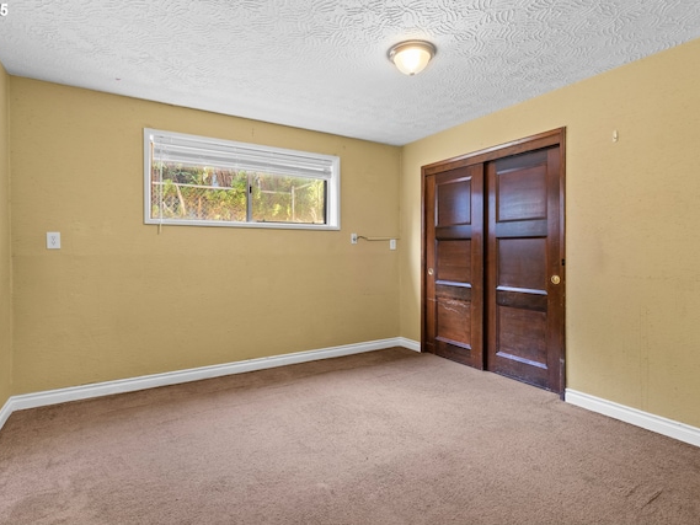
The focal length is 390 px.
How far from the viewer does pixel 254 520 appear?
1654mm

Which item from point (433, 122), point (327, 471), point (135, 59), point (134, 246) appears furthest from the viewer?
point (433, 122)

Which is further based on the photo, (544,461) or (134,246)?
(134,246)

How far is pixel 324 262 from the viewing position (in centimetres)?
417

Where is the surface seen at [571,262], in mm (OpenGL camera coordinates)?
(1668, 0, -2974)

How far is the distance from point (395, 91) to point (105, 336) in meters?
2.99

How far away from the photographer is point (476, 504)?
1.77m

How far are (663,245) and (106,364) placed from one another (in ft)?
13.3

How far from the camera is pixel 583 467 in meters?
2.08

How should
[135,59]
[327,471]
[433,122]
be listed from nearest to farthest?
[327,471]
[135,59]
[433,122]

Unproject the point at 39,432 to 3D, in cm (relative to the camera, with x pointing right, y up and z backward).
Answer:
(-195, -107, -245)

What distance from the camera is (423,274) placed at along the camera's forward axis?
4400mm

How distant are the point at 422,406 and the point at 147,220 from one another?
2646 mm

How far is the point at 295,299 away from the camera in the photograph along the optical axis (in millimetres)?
3990

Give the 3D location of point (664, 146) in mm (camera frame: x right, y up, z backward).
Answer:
(1959, 720, -2462)

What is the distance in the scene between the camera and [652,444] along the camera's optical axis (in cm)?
233

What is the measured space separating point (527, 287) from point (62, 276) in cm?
369

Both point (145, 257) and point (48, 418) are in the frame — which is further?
point (145, 257)

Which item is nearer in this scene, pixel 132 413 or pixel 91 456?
pixel 91 456

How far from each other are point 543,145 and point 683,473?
7.65 feet

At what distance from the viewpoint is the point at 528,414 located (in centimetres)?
274

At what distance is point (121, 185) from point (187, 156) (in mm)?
603

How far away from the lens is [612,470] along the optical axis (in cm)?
206
